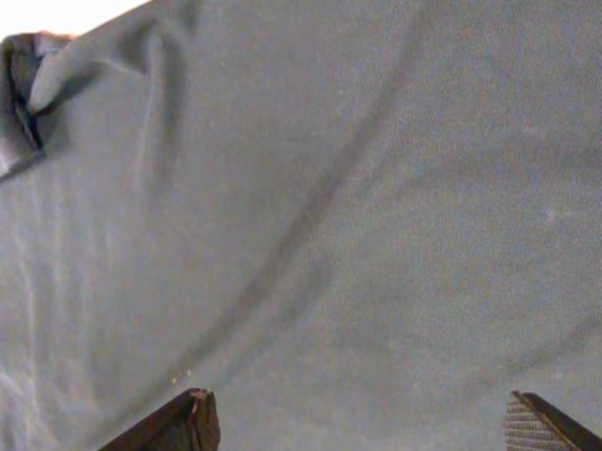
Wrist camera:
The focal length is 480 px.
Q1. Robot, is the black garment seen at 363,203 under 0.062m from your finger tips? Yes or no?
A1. No

